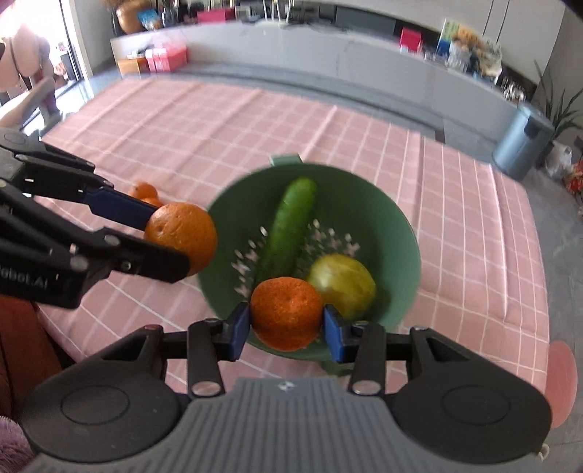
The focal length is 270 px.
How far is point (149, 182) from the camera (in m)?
0.36
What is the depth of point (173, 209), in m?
0.14
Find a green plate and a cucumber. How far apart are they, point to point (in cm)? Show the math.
Green plate: at (351, 206), depth: about 28.4 cm
Cucumber: at (286, 237), depth: about 25.2 cm
Difference in the image plane: about 7.7 cm
Depth difference = 28.4 - 25.2 = 3.2 cm
Straight-line distance = sqrt(difference in the image plane^2 + depth difference^2) = sqrt(7.7^2 + 3.2^2) = 8.3 cm
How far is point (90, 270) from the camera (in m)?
0.08
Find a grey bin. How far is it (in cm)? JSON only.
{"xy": [511, 150], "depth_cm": 99.5}
